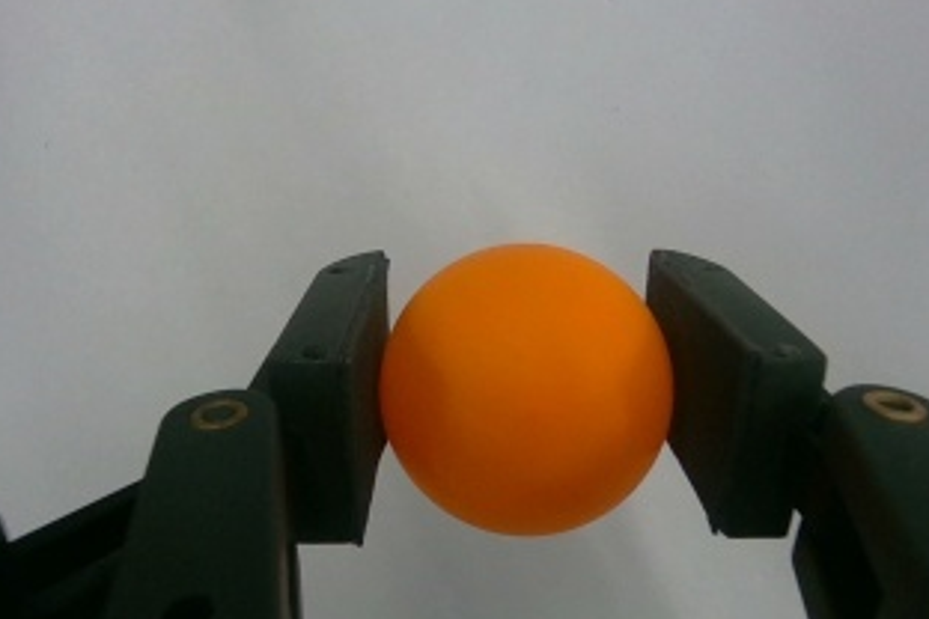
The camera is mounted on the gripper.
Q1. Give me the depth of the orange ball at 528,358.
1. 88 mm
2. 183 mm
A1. 1

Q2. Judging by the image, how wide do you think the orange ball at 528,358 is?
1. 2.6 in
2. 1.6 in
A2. 2

